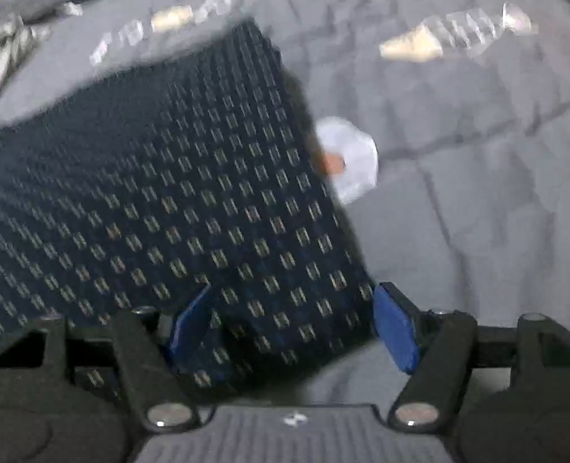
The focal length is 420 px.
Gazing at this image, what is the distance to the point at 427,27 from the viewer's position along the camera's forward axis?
0.308 meters

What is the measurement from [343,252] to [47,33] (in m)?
0.715

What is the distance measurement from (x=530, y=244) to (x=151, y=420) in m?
0.176

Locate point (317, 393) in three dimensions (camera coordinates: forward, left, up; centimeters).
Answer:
(16.3, -1.3, -6.6)

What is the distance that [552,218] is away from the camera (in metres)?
0.175

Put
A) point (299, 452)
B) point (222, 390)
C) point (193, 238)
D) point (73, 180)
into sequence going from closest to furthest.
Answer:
1. point (299, 452)
2. point (222, 390)
3. point (193, 238)
4. point (73, 180)

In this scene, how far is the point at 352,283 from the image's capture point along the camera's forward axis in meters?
0.168

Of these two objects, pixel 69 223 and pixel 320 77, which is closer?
pixel 69 223

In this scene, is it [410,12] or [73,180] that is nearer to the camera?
[73,180]

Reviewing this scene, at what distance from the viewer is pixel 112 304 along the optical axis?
6.93 inches

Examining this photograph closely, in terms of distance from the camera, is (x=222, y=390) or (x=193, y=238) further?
(x=193, y=238)

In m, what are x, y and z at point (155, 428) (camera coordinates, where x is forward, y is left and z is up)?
(0.057, 0.020, -0.030)

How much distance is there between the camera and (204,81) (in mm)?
259

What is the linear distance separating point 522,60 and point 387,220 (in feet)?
0.571

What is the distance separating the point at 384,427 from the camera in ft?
0.187

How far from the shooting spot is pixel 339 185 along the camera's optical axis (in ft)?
0.748

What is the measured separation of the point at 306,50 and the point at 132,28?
0.309m

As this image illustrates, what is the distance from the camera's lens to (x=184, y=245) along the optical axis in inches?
7.37

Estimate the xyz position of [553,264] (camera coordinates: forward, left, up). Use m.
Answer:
(0.162, -0.119, -0.017)

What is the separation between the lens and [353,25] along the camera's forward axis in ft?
1.129

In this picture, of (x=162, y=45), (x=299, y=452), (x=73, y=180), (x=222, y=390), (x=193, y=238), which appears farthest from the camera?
(x=162, y=45)

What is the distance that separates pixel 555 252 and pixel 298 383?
12.8 cm

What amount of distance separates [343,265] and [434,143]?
0.342 feet
